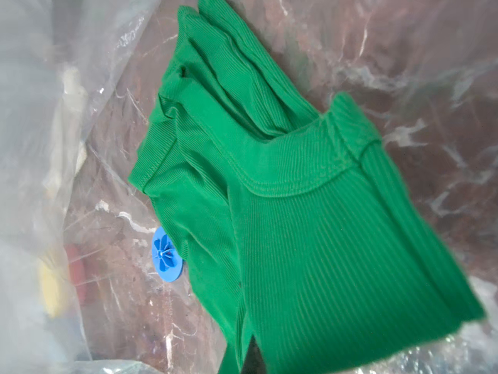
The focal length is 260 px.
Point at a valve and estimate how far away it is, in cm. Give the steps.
Location: (166, 254)
Edge pixels: (152, 237), (177, 279)
Size in the image = √((177 − 152)² + (279 − 237)²) = 49 px
Real size ≈ 5.3 cm
Distance from the camera = focal length × real size / size in the image = 260 × 5.3 / 49 = 28.1 cm
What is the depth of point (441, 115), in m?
0.129
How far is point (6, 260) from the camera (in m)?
0.522
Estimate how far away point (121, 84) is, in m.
0.323
